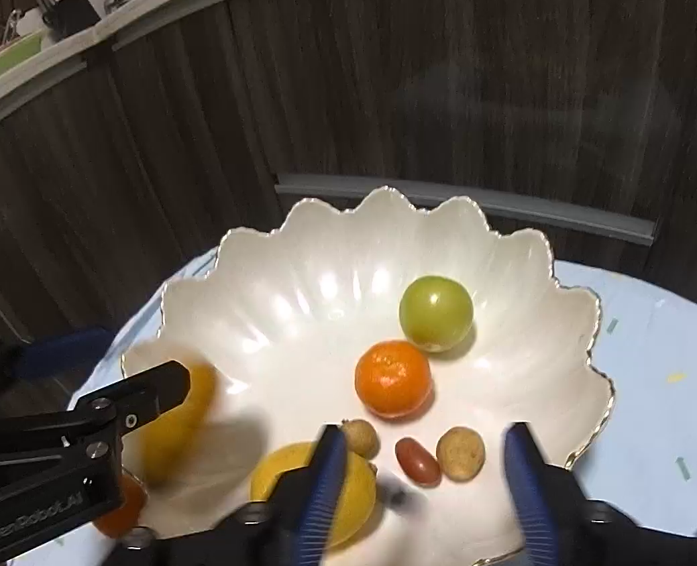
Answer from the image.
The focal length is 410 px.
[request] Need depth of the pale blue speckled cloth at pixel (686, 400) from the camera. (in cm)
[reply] Maybe 19.2 centimetres.
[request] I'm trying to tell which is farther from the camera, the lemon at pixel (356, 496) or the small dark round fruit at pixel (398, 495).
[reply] The small dark round fruit is the more distant one.
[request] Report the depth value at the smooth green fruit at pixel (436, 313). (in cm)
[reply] The depth is 24.2 centimetres.
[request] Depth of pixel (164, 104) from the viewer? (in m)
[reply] Close to 0.679 metres.
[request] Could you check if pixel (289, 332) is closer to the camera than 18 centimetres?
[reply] No
